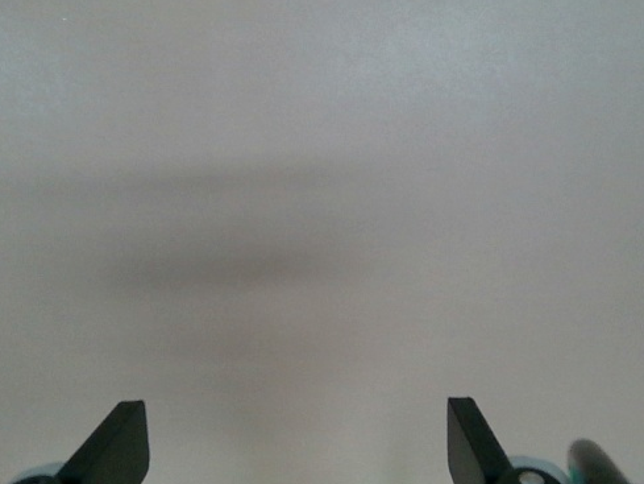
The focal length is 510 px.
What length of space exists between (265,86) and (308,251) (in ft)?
0.63

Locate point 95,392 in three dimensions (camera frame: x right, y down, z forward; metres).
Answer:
(-0.292, 0.194, 0.668)

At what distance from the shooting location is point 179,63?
0.55 metres

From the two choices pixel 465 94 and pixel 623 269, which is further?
pixel 623 269

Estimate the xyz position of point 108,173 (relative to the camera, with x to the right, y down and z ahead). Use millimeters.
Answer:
(-247, -80, 590)

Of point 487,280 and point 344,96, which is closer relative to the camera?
point 344,96

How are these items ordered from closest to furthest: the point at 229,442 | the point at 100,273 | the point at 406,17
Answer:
the point at 406,17, the point at 100,273, the point at 229,442

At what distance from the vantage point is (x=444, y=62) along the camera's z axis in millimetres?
535

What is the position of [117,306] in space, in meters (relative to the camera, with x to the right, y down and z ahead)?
(-0.251, 0.079, 0.634)

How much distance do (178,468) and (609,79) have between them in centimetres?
70.8

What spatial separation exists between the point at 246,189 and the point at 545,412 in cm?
46.0

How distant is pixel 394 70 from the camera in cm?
54.0

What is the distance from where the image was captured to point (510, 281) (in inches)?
23.45

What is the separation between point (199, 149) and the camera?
576 millimetres

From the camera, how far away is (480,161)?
56.1 centimetres

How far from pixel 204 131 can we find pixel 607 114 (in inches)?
17.45

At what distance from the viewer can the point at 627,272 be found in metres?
0.58

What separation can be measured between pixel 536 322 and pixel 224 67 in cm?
46.6

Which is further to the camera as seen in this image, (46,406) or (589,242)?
(46,406)

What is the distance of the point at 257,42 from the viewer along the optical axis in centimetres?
54.1

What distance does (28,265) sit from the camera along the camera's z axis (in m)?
0.63

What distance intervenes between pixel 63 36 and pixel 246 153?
236 millimetres

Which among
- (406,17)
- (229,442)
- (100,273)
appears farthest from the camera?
(229,442)
